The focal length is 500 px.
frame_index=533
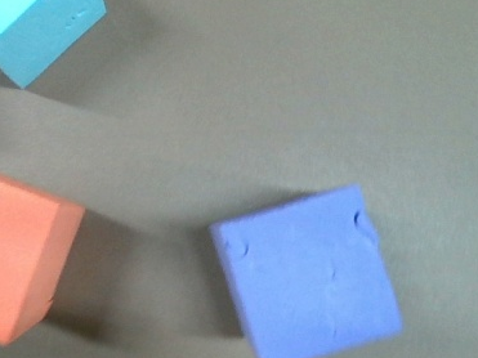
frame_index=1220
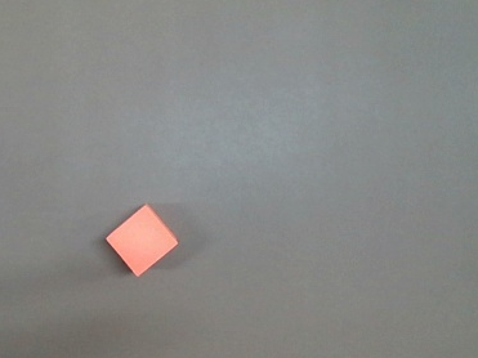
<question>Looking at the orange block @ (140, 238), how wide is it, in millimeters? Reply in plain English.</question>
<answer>Measured across, the orange block @ (140, 238) comes to 68 millimetres.</answer>
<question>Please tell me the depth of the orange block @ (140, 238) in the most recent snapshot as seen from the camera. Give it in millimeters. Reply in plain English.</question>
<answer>The range from the camera to the orange block @ (140, 238) in the most recent snapshot is 582 millimetres.</answer>
